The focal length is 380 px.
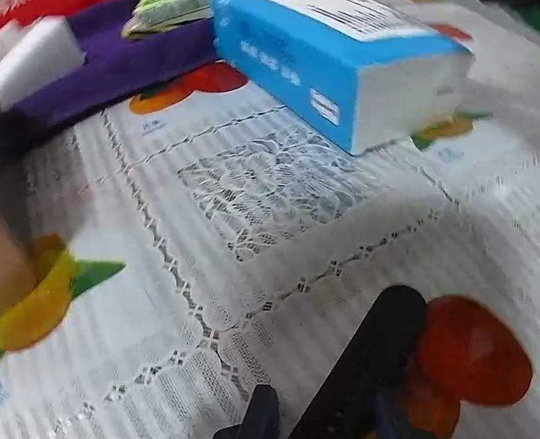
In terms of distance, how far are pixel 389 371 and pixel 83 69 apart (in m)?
0.252

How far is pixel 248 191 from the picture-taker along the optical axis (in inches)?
7.24

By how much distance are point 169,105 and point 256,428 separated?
215 millimetres

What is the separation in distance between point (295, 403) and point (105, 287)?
0.093m

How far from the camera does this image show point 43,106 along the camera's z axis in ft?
0.713

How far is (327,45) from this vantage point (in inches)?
6.72

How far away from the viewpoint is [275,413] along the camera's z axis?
96 millimetres

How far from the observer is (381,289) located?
0.144 meters

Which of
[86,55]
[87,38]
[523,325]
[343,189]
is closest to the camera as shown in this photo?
[523,325]

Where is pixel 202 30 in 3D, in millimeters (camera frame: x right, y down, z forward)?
(-53, -142, 259)

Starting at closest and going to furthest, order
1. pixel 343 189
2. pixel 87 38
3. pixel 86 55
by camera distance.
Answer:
pixel 343 189, pixel 86 55, pixel 87 38

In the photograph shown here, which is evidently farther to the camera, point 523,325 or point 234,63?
point 234,63

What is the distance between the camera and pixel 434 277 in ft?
0.481

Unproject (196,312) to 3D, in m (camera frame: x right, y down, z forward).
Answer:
(-0.029, 0.034, 0.141)

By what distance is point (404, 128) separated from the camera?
0.202 meters

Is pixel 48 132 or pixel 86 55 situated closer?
pixel 48 132

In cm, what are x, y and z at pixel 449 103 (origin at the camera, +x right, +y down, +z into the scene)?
(10.4, -7.6, 20.9)

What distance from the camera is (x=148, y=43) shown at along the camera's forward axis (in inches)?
9.49

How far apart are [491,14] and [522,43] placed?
0.228 m

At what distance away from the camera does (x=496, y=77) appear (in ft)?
0.904

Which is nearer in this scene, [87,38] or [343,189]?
[343,189]

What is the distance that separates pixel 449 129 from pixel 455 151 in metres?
0.024

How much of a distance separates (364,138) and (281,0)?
110 millimetres
